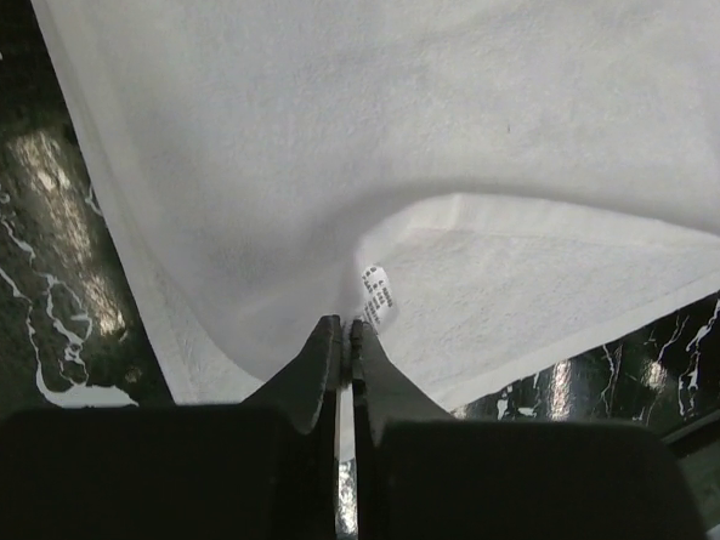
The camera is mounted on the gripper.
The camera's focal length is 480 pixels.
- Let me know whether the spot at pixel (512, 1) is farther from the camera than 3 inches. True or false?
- true
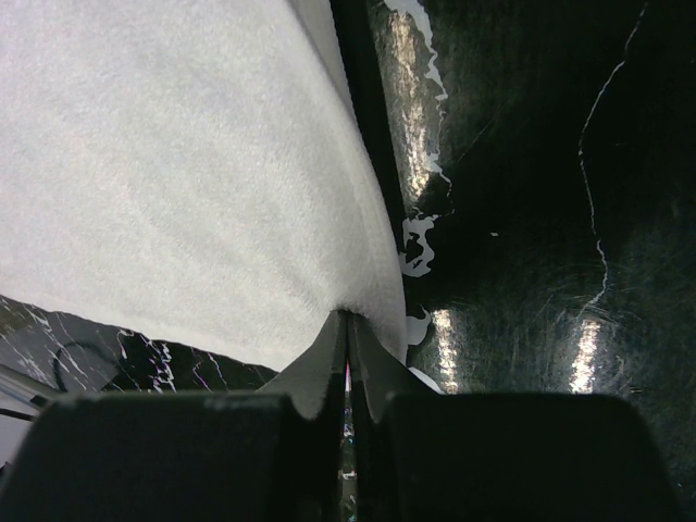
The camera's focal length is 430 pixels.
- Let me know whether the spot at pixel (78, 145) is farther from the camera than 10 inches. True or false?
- false
